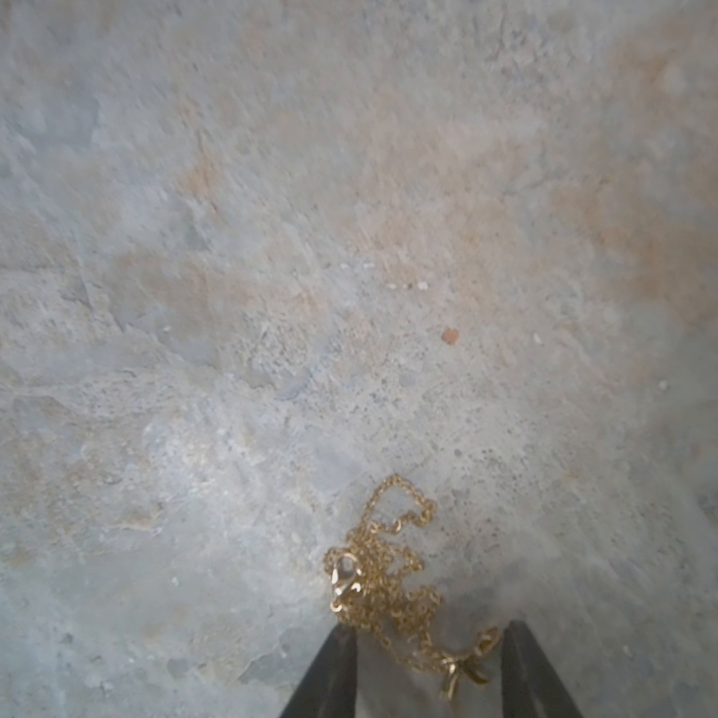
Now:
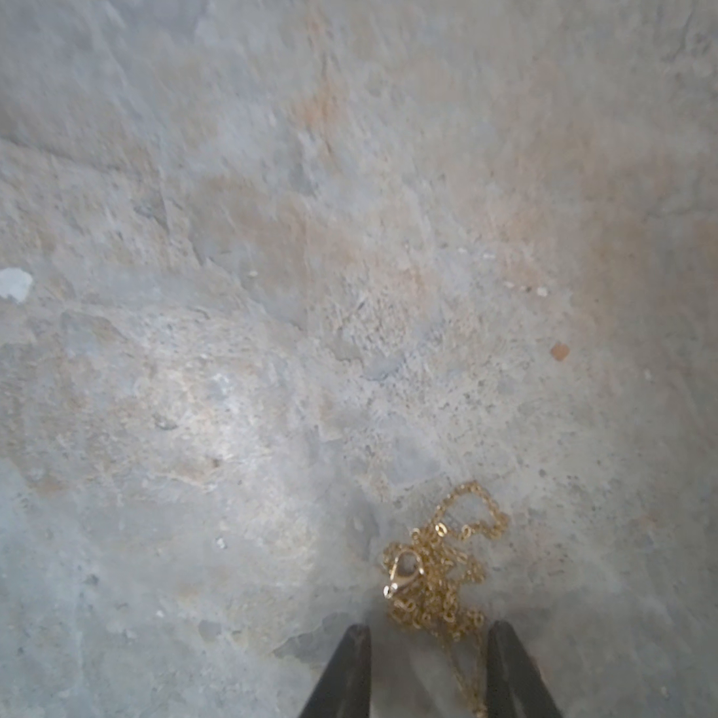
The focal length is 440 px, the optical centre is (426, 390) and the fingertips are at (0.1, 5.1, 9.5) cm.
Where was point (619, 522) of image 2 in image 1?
[542, 486]
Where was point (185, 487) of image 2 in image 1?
[136, 534]
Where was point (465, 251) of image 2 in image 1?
[346, 266]
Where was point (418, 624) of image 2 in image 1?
[368, 624]
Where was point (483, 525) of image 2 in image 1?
[412, 515]
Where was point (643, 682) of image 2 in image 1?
[603, 645]
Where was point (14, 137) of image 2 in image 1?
out of view
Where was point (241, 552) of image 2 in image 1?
[194, 586]
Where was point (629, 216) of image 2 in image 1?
[488, 200]
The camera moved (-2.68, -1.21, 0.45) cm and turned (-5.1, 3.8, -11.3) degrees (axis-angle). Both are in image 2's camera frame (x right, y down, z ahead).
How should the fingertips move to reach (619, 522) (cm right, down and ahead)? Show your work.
Match in image 1: (542, 486)
Lens distortion: small
Without the rotation = (542, 486) rotated by (5.1, -3.8, 11.3) degrees = (493, 462)
Shift in x = 493 - 619 = -126 px
Pixels from centre = 493 - 426 = 67 px
Depth = (focal length × move right - pixels from centre × move ahead) / shift = (440 × (-2.68) - 67 × 0.45) / (-126) = (-1179.2 - 30.15) / (-126) = -1209.35 / (-126) = 9.6 cm
Right of the camera ≈ 4.2 cm
Down from the camera ≈ 2.7 cm
From the fingertips = (right, down, depth) - fingertips = (4.2, 2.7, 9.6) - (0.1, 5.1, 9.5) = (4.1, -2.4, 0.1) cm
Is that point where the fingertips would close? no
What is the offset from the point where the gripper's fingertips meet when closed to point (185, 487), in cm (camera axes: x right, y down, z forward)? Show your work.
Match in image 1: (136, 534)
Lens distortion: small
Without the rotation = (136, 534) rotated by (5.1, -3.8, 11.3) degrees = (79, 434)
Shift in x = 79 - 185 = -106 px
Pixels from centre = 79 - 426 = -347 px
Depth = (focal length × move right - pixels from centre × move ahead) / shift = (440 × (-2.68) - (-347) × 0.45) / (-106) = (-1179.2 - (-156.15)) / (-106) = -1023.05 / (-106) = 9.7 cm
Right of the camera ≈ -5.3 cm
Down from the camera ≈ 1.9 cm
From the fingertips = (right, down, depth) - fingertips = (-5.3, 1.9, 9.7) - (0.1, 5.1, 9.5) = (-5.4, -3.2, 0.2) cm
Is that point where the fingertips would close? no
